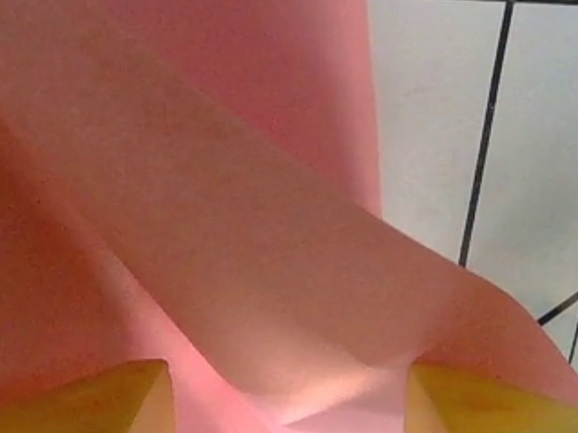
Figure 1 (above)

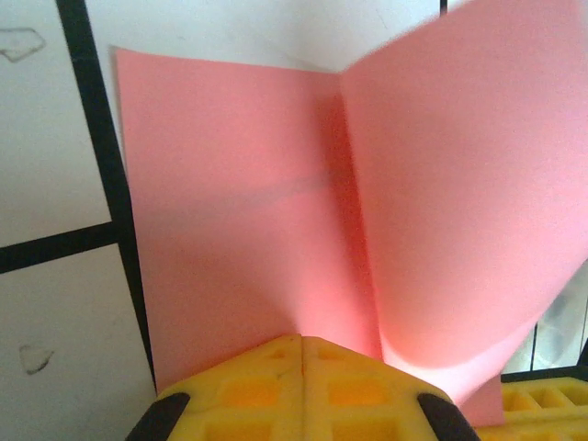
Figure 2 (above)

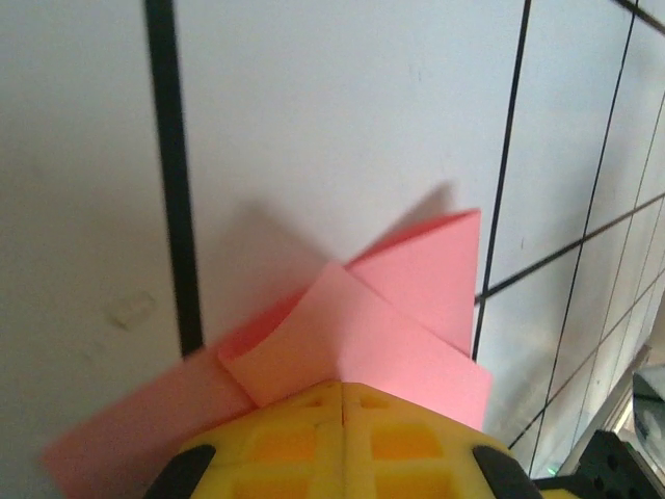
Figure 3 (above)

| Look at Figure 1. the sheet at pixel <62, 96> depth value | 8 cm |
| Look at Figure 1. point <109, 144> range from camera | 8 cm |
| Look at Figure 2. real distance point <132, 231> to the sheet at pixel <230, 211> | 2 cm |
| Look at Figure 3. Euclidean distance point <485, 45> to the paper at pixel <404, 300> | 7 cm |
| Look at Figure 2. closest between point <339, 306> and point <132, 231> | Point <132, 231> |
